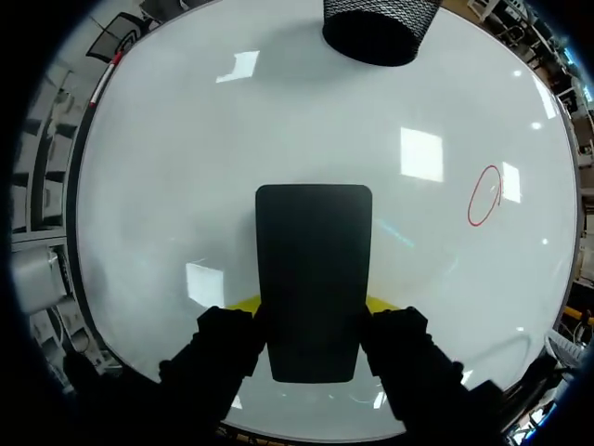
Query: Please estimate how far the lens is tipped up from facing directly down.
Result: 9°
